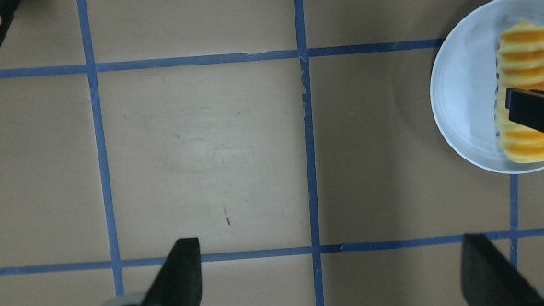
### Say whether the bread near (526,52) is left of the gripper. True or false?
false

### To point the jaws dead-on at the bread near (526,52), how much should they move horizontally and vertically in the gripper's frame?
0.227 meters right, 0.065 meters up.

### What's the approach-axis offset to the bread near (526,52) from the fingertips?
Approximately 0.296 meters.

